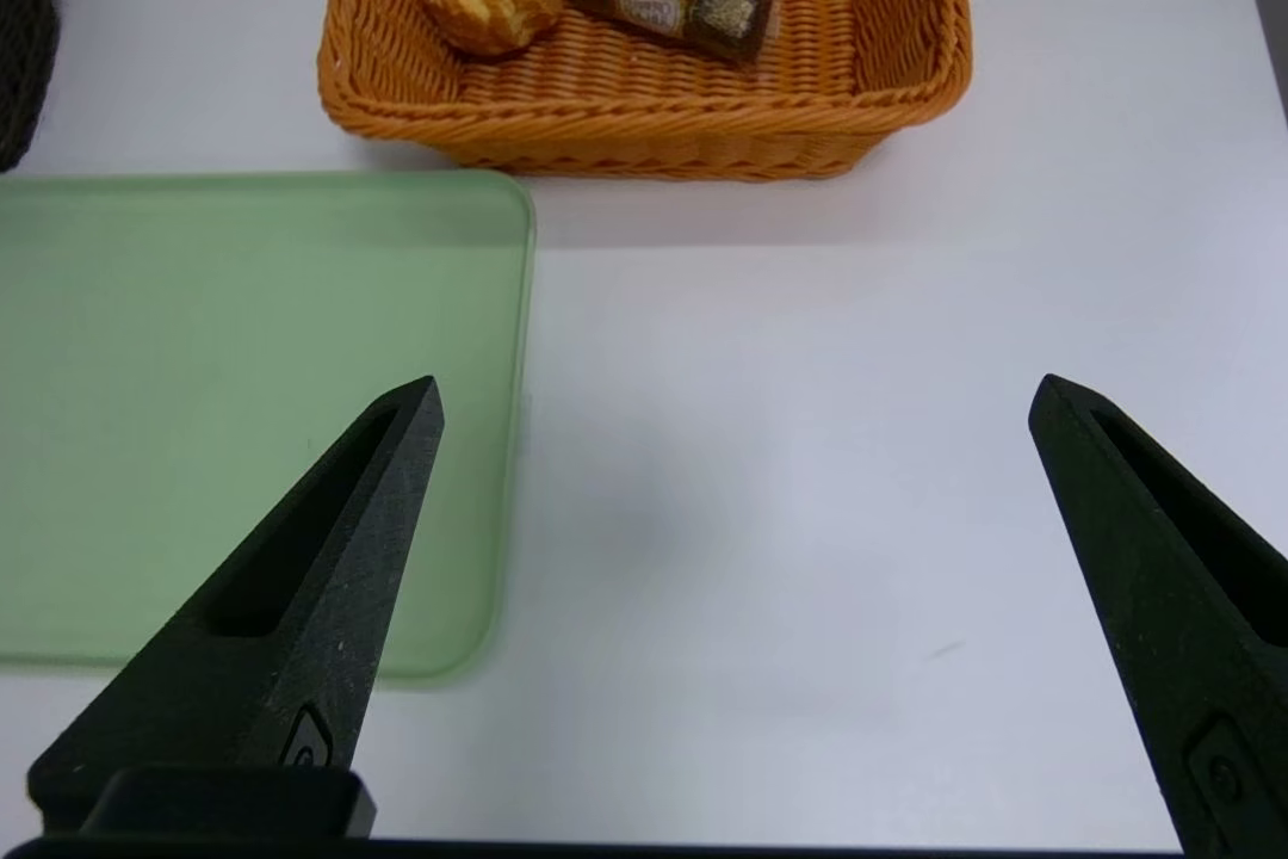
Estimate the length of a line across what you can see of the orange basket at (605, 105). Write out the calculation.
True size ≈ 28.3 cm
Edges: (320, 90), (964, 90)
Size in pixels = 964 - 320 = 644 px
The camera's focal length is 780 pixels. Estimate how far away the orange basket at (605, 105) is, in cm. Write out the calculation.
Distance = focal length * true size / size in pixels = 780 * 28.3 / 644 = 34.3 cm
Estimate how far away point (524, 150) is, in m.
0.396
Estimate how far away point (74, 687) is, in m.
0.358
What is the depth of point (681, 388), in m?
0.384
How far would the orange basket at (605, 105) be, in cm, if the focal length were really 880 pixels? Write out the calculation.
Distance = focal length * true size / size in pixels = 880 * 28.3 / 644 = 38.7 cm
